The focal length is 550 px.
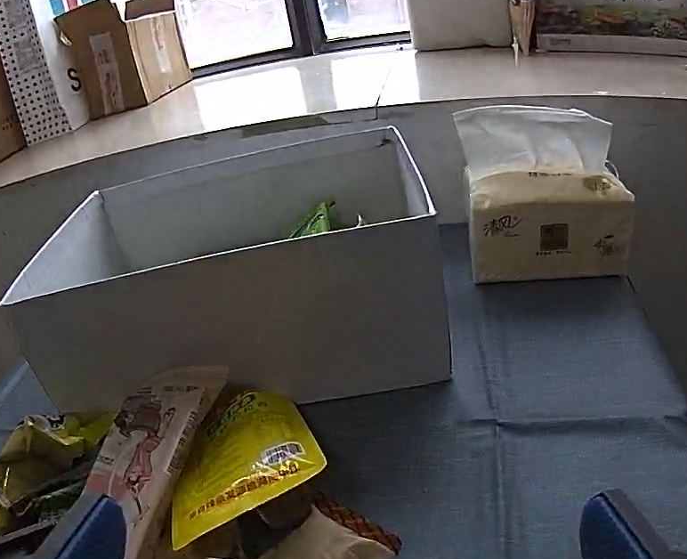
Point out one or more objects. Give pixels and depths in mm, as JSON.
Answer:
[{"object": "blue tablecloth", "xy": [537, 526], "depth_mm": 247}]

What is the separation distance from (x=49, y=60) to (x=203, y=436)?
796 mm

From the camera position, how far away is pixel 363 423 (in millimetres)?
338

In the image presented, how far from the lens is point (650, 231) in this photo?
530mm

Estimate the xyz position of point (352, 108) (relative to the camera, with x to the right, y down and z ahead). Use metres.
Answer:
(0.009, -0.174, 0.535)

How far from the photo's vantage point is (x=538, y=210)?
0.407 m

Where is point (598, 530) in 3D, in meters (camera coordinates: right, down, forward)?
(0.052, 0.049, 0.094)

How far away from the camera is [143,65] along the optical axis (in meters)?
0.865

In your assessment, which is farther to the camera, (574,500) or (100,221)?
(100,221)

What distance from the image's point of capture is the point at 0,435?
38.2cm

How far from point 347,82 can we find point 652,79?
375mm

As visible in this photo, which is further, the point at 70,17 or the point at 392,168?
the point at 70,17

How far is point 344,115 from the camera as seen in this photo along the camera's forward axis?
533 mm

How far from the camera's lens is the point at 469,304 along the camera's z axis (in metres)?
0.429

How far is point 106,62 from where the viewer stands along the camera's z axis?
0.843m

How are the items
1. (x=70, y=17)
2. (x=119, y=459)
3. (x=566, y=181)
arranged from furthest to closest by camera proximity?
1. (x=70, y=17)
2. (x=566, y=181)
3. (x=119, y=459)

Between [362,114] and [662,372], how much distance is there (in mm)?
363

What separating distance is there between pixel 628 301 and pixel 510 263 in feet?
0.339
